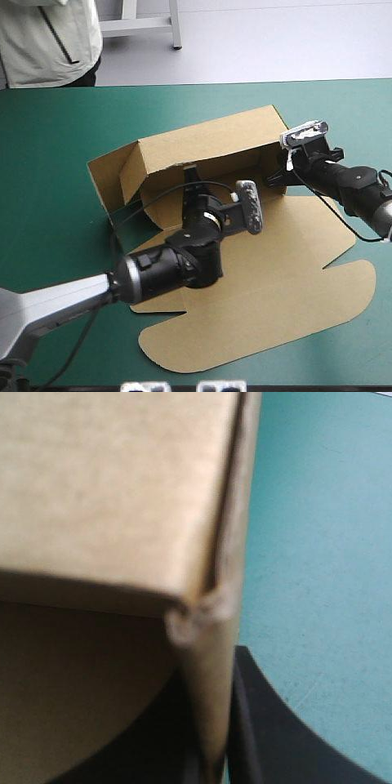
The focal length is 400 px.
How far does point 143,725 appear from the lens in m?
0.079

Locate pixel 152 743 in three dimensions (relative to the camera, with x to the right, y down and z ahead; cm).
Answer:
(-0.8, 2.7, 7.3)

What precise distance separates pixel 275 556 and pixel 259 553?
1.1 cm

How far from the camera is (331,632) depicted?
9.42 inches

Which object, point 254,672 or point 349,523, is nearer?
point 254,672

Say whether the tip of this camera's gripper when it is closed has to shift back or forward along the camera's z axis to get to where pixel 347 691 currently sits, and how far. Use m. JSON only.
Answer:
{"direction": "forward", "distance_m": 0.097}

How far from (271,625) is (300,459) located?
152mm

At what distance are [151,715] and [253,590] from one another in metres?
0.180

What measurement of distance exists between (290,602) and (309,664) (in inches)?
1.60

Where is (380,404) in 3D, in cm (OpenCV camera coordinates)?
(16.6, -16.5, 35.2)

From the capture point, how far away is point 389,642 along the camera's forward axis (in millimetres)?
235

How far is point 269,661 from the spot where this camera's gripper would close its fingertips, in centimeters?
11.4

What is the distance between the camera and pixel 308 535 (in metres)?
0.278

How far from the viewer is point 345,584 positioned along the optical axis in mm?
256

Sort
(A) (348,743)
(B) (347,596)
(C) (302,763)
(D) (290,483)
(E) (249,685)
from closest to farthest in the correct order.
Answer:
(C) (302,763), (E) (249,685), (A) (348,743), (B) (347,596), (D) (290,483)

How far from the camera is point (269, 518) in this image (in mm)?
286

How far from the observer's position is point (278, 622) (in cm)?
24.3

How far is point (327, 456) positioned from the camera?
320 millimetres

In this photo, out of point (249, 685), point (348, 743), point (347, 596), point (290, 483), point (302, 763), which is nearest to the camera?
point (302, 763)

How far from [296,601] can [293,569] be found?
0.024m

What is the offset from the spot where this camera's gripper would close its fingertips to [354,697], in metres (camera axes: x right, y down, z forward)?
(0.079, 0.033, 0.095)

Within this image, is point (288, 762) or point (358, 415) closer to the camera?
point (288, 762)

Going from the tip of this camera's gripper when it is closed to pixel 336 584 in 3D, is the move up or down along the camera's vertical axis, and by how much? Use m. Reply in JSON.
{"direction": "up", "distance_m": 0.029}

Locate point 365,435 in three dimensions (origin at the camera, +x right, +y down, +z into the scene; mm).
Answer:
(142, -128, 331)

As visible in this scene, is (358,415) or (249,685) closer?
(249,685)

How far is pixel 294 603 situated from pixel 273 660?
4.1cm

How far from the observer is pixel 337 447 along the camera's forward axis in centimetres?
32.5
